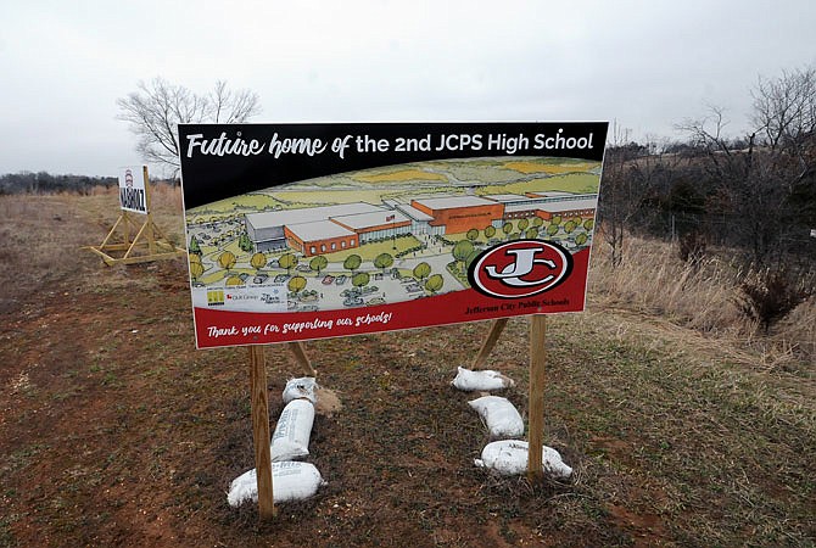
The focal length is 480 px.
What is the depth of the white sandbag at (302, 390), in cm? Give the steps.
Opposite edges: (284, 388), (317, 388)
Physical size ≈ 26.3 cm
Size in pixels = 317 - 284 = 33 px
Depth = focal length · physical size / size in pixels = 480 · 26.3 / 33 = 382.5 cm
